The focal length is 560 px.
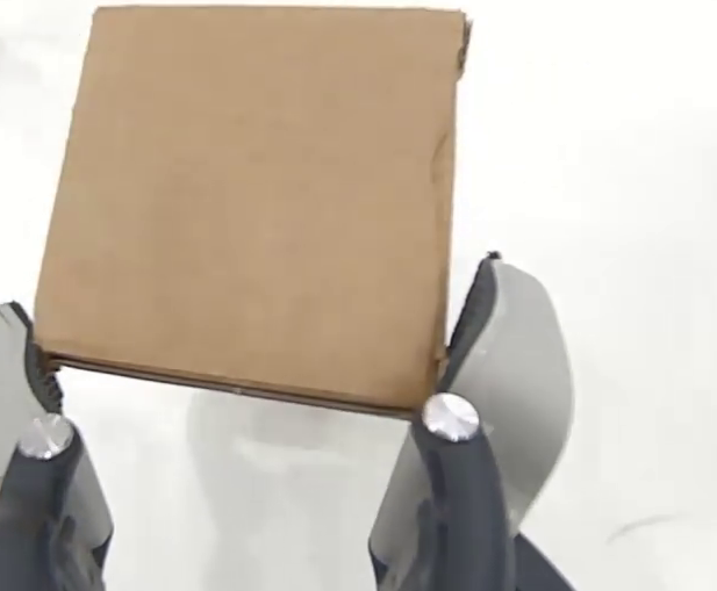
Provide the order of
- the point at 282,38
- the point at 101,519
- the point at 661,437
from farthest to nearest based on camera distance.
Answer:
the point at 661,437 > the point at 282,38 > the point at 101,519

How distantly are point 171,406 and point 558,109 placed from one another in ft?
0.662

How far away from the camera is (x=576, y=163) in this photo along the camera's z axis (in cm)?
23.3

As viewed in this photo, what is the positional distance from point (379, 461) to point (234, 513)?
61mm

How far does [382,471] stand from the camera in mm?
213

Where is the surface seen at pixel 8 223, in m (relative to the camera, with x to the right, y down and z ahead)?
(-0.174, -0.036, 0.249)

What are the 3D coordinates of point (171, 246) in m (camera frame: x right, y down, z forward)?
(-0.036, -0.009, 0.100)

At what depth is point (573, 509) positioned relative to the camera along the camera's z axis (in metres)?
0.205

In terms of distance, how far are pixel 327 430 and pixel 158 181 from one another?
13.9 centimetres

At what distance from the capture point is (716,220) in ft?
0.730

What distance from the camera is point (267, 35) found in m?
0.109

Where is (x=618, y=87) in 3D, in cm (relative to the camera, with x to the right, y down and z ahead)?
(10.4, -8.4, 23.7)

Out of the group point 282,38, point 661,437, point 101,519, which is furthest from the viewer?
point 661,437

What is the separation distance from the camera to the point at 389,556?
0.094m

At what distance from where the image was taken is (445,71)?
0.110 meters

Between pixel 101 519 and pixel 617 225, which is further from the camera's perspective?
pixel 617 225

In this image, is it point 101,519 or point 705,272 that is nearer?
point 101,519

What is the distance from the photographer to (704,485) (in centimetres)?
20.3

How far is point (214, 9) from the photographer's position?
0.110 m

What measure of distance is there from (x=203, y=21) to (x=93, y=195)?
0.141 ft

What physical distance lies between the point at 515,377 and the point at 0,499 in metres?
0.079

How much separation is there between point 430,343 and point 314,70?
5.7cm

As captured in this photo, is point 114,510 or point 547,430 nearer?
point 547,430
